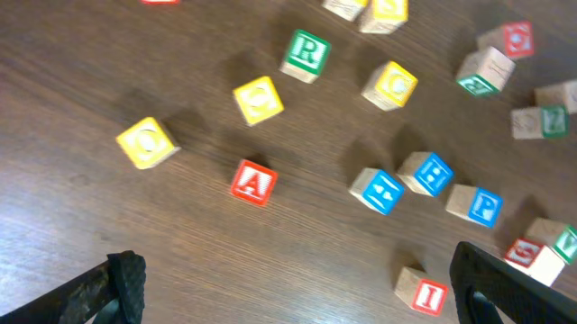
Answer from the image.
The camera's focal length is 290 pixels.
[request] How far ahead of the fingertips is the block seen at (x=147, y=143), measured along the gripper's pointing direction in m? Leave out the unit.
[reply] 0.136
[request] From the wrist camera, does the cube seen at (x=375, y=188) show up left or right of the gripper?
[reply] right
[request] What side-to-side motion aligns the claw with the block seen at (x=147, y=143) in m?
[reply] left 0.108
